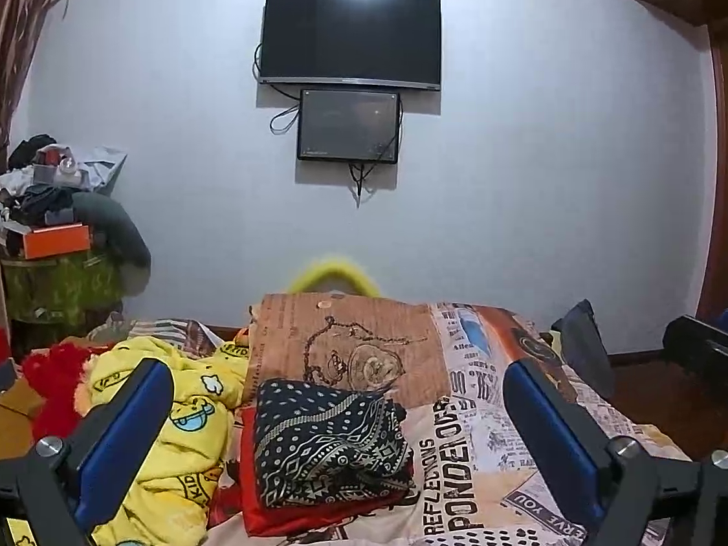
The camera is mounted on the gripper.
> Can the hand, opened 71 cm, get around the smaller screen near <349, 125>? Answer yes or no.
Yes
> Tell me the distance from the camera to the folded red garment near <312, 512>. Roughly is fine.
42 cm
